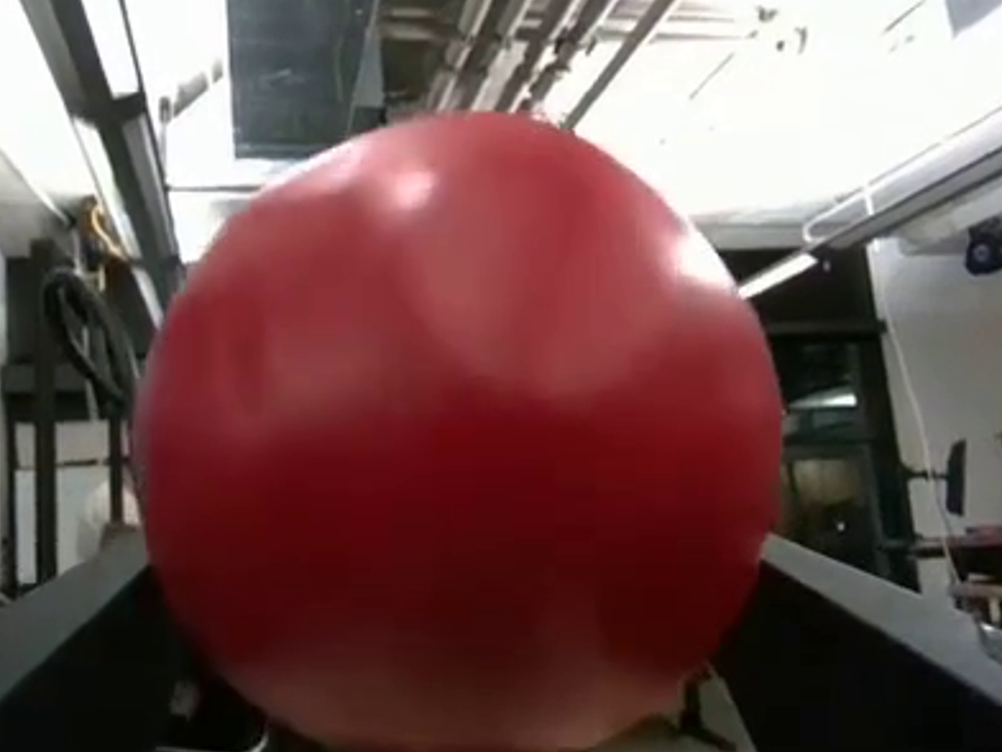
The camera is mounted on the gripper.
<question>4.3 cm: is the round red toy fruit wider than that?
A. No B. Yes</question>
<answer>B</answer>
